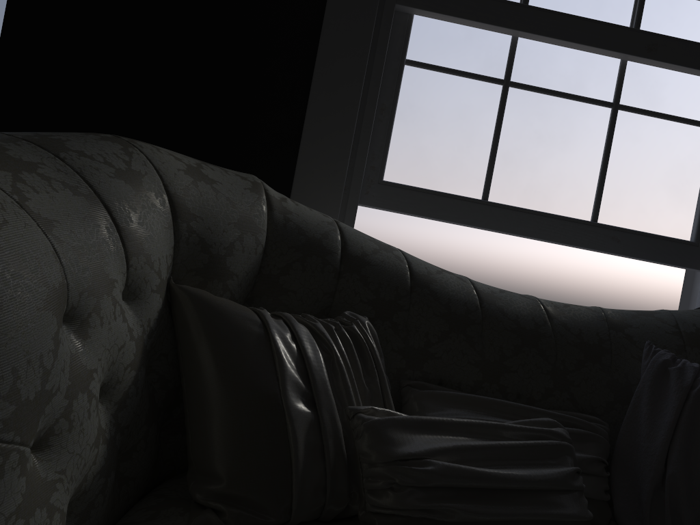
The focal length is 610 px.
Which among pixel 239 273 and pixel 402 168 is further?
pixel 402 168

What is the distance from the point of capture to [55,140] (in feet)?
3.50

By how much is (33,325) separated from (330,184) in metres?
1.48

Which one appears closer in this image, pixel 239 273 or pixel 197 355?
pixel 197 355

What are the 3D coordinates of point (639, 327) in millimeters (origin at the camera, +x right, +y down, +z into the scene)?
(823, 151, 1724)

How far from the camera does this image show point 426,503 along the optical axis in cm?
103

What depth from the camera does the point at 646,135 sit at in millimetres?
2304

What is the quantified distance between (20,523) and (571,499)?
3.13ft

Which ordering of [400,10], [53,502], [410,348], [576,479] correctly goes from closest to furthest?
[53,502], [576,479], [410,348], [400,10]

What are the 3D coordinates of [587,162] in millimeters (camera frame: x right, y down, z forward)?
(898, -425, 2292)

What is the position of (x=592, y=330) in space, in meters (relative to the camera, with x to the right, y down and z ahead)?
(0.68, 0.16, 1.69)

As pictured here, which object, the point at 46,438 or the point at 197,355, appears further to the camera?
the point at 197,355

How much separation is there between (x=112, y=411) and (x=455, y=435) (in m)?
0.63

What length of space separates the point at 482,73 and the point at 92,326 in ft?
5.97

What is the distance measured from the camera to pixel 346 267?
5.14 feet

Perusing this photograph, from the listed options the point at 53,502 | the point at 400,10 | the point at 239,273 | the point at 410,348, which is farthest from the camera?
the point at 400,10

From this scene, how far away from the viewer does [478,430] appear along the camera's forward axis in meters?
1.21

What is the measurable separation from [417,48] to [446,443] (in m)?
1.61

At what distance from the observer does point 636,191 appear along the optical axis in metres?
2.30

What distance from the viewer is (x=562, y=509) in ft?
3.74

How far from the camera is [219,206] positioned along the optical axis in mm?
1357

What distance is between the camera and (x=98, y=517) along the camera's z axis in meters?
0.96

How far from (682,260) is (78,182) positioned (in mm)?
2140
